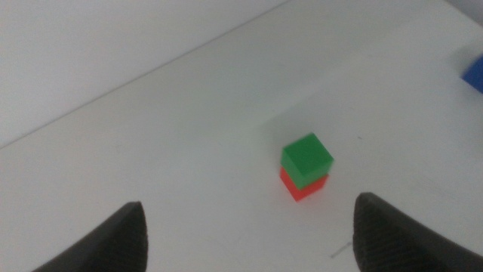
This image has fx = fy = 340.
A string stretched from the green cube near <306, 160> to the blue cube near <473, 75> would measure 14.3 in.
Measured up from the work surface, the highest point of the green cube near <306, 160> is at 4.7 in.
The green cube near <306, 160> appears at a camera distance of 17.3 in.
